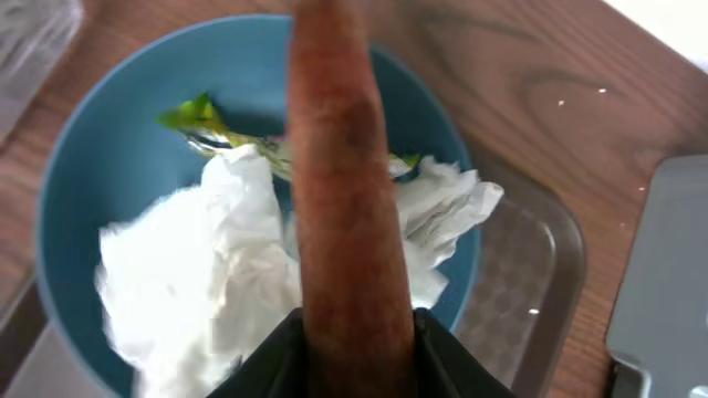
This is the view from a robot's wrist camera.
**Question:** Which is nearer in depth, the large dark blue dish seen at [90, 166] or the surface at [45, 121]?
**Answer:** large dark blue dish seen at [90, 166]

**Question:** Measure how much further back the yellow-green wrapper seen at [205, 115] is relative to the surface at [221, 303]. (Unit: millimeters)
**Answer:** 59

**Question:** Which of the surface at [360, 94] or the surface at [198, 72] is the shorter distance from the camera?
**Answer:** surface at [360, 94]

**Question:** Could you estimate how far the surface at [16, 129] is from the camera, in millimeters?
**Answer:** 187

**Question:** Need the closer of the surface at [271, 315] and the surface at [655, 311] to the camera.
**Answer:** surface at [271, 315]

